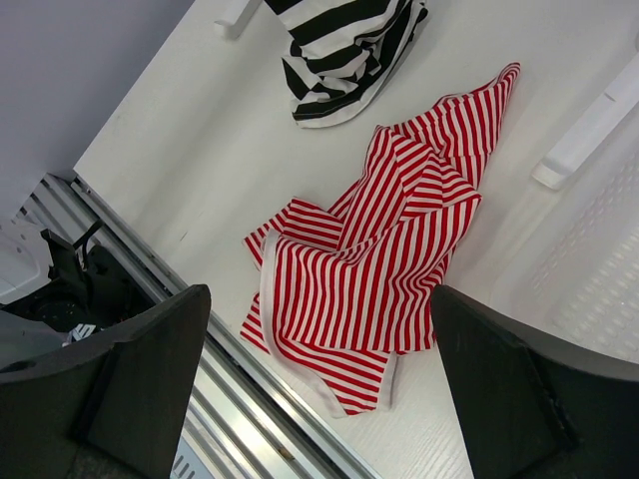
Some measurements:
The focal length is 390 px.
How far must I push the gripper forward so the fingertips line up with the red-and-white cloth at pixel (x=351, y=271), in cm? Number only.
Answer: 10.9
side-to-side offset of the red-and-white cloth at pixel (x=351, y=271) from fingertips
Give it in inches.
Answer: right: 1.0
